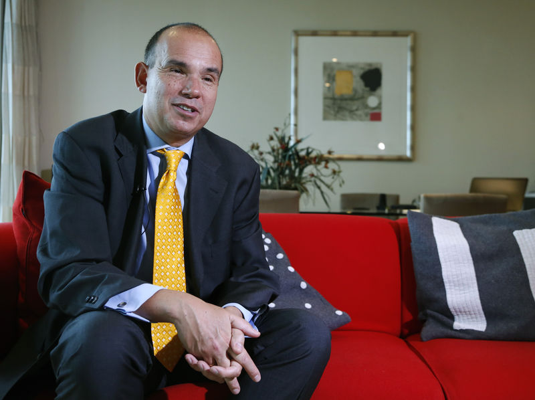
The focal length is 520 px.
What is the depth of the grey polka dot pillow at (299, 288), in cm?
162.4
